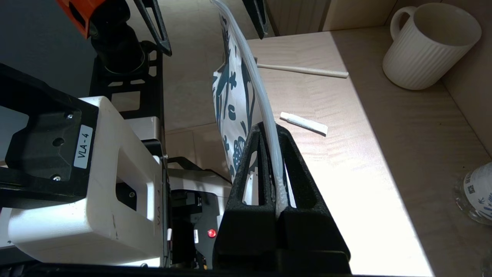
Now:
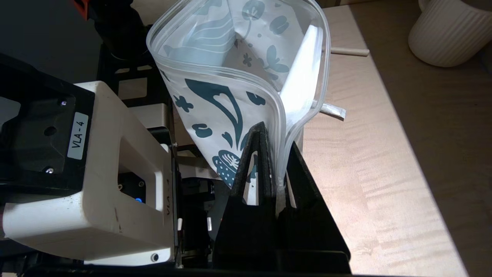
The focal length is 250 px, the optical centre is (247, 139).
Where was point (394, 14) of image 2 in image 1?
[370, 41]
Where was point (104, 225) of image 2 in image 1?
[104, 231]
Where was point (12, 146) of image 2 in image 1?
[21, 155]
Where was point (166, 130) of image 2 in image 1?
[158, 143]
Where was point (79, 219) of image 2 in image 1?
[83, 224]
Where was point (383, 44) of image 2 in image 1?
[360, 68]
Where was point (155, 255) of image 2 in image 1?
[145, 265]
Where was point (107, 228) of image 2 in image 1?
[106, 234]
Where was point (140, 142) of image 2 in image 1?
[135, 153]
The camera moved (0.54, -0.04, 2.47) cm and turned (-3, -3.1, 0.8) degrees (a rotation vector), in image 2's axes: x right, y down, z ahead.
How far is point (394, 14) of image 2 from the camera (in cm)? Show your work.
Match in image 1: (370, 41)
Lens distortion: small
With the camera's turn undone = (370, 41) rotated by (3, 3.1, -0.8) degrees = (389, 21)
Disparity in y = 21 - 14 = 7 px, too small to triangulate
Depth ≈ 42.1 cm
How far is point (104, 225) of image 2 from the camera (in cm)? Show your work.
Match in image 1: (104, 231)
Lens distortion: small
With the camera's turn undone = (104, 231) rotated by (3, 3.1, -0.8) degrees = (125, 216)
Disparity in x = 125 - 104 = 21 px
Pixels from centre = 125 - 247 = -122 px
Depth = (focal length · move right - pixels from centre · move ahead) / disparity = (250 · 0.54 - (-122) · 2.47) / 21 = (135 - (-301.34)) / 21 = 436.34 / 21 = 20.8 cm
